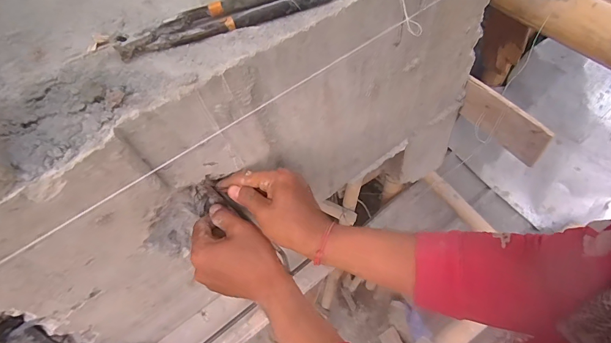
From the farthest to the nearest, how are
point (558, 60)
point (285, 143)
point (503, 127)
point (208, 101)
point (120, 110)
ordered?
1. point (558, 60)
2. point (503, 127)
3. point (285, 143)
4. point (208, 101)
5. point (120, 110)

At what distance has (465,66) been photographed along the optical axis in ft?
2.133

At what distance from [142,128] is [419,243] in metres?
0.289

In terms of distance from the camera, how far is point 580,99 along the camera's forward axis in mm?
1227

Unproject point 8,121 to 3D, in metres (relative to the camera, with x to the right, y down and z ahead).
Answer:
(-0.248, -0.042, 0.324)

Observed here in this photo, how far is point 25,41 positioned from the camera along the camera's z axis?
39.1 cm

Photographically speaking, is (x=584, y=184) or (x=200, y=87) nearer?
(x=200, y=87)

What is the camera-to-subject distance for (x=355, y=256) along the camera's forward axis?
38.8cm

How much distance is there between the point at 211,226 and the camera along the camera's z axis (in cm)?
44.8

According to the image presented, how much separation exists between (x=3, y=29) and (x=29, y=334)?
32.8cm

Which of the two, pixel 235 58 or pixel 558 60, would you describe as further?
pixel 558 60

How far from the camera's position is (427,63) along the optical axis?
0.556 meters

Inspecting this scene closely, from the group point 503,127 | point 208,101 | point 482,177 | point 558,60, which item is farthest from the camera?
point 482,177

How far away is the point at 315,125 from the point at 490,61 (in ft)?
3.990

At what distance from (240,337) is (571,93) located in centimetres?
136.7

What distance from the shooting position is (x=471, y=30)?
572 millimetres

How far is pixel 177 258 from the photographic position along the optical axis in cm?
46.4

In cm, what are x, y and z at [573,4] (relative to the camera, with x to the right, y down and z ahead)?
(53.3, -33.2, 67.1)

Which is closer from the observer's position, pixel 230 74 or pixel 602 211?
pixel 230 74

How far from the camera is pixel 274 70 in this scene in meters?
0.367

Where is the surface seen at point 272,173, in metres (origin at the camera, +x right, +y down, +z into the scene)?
(-0.038, 0.002, 0.427)

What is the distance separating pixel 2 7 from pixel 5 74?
0.127m

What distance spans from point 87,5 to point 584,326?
569mm
